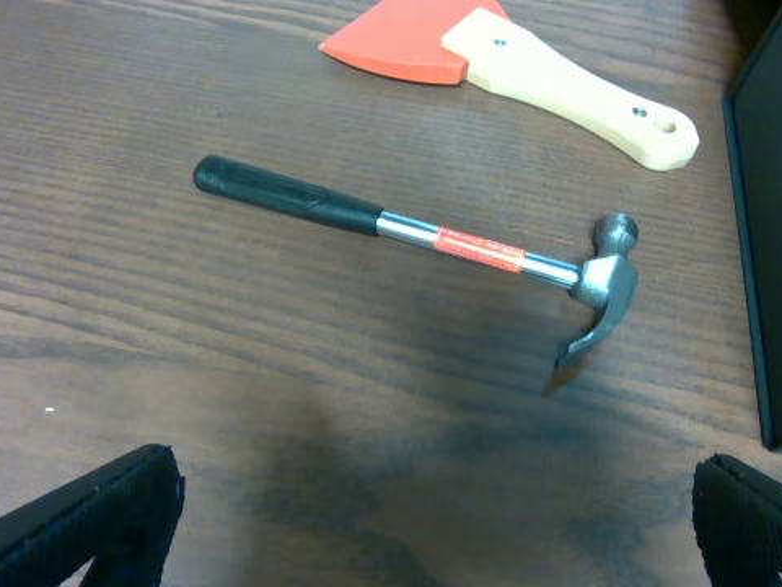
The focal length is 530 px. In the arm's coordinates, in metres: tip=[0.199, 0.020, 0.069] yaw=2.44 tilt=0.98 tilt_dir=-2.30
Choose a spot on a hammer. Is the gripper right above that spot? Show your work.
Hammer: pixel (601, 282)
Spot straight below the gripper: (427, 530)
Gap right in the image: about 0.062 m
Gap up in the image: about 0.083 m
Image right, in the arm's axes = (cos(yaw), sin(yaw)) = (cos(2.44), sin(2.44)) = (-0.764, 0.645)
Image up, in the arm's axes = (-sin(yaw), cos(yaw)) = (-0.645, -0.764)
Move = gap right * image right + gap up * image up = 0.062 * (-0.764, 0.645) + 0.083 * (-0.645, -0.764) = (-0.101, -0.023) m
Goal = tip + move = (0.199, 0.020) + (-0.101, -0.023) = (0.098, -0.003) m
Length of the move = sqrt((-0.101)^2 + (-0.023)^2) = 0.104 m
Lined up (within 0.02 m)? 0.104 >= 0.02, so no
